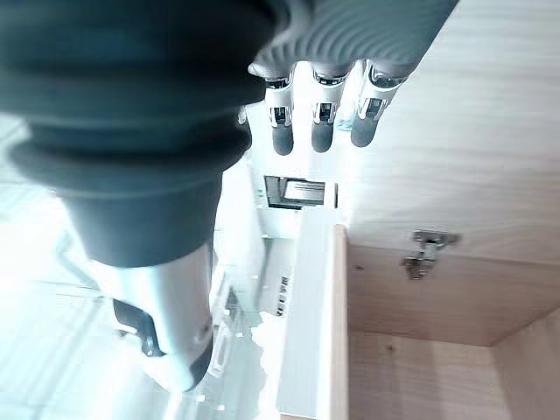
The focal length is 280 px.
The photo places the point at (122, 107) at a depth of 4.8 cm.
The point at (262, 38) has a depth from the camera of 5.6 cm.
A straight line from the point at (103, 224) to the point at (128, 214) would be 0.7 cm long.
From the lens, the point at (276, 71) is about 10.3 cm away.
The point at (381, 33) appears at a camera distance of 7.2 cm.
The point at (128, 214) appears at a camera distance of 6.2 cm.
